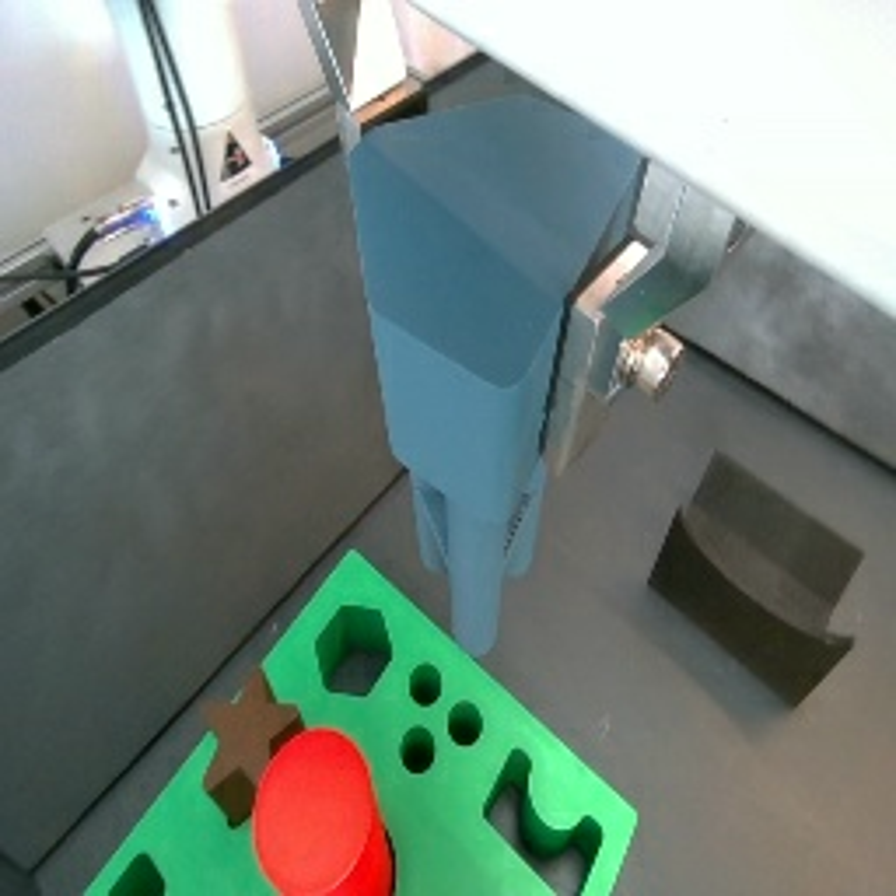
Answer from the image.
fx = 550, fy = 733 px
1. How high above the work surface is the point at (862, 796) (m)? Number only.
0.000
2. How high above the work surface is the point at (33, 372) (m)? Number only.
0.157
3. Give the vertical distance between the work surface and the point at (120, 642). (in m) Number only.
0.047
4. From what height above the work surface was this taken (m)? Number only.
0.394
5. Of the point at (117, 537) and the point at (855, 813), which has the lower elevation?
point at (855, 813)
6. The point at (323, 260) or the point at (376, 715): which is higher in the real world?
point at (323, 260)
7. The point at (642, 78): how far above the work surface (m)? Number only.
0.363
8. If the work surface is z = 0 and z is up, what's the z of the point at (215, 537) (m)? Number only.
0.052
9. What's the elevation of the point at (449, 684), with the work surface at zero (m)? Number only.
0.050
